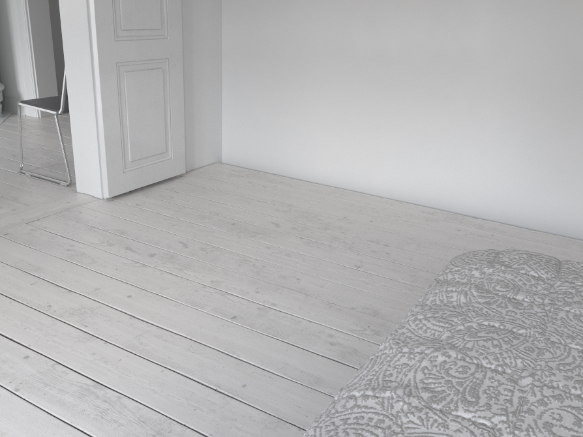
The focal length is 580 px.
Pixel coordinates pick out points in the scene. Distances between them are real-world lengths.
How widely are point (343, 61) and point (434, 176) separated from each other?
0.90 meters

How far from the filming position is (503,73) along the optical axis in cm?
311

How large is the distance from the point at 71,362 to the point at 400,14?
2.55m

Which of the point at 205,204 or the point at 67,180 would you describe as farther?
the point at 67,180

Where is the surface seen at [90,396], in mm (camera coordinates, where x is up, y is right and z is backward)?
(-533, -601, -1729)

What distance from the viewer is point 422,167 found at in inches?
138

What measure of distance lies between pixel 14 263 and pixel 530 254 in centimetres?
214

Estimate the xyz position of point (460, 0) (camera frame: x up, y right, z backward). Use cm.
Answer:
(118, 91, -312)

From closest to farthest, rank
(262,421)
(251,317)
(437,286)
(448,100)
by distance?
1. (437,286)
2. (262,421)
3. (251,317)
4. (448,100)

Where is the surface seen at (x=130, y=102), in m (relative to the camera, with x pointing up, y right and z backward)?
(0.66, -0.92, -3.32)

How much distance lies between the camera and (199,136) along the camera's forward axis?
4.01 m

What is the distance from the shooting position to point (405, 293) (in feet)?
7.96

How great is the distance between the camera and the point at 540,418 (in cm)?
79

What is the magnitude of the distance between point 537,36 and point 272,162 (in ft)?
6.08

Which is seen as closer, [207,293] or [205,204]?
[207,293]

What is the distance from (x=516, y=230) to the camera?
3.18 meters

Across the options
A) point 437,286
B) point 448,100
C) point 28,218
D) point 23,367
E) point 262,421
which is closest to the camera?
point 437,286

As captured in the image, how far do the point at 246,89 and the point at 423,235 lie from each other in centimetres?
170

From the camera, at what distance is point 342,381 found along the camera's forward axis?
6.07ft

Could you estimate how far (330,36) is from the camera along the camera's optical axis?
356cm

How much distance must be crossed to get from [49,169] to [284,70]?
170cm

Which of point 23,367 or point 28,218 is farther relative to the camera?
point 28,218

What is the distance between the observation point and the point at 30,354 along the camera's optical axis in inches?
75.5
